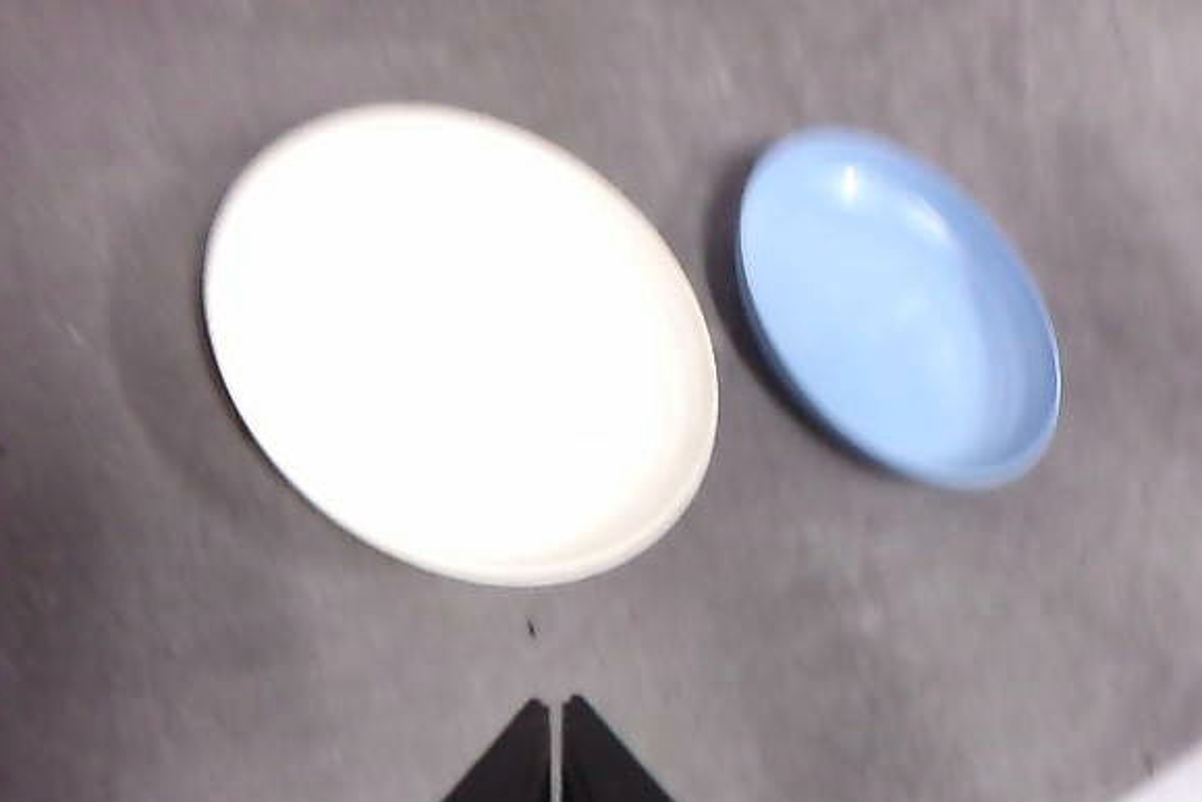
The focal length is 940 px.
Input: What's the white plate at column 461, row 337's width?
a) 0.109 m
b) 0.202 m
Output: b
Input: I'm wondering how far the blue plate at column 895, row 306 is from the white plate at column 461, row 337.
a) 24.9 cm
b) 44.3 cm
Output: a
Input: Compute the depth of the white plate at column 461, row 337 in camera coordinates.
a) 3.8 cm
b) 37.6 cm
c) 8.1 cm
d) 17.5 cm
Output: b
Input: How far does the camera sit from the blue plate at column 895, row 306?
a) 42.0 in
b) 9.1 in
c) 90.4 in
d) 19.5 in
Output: d
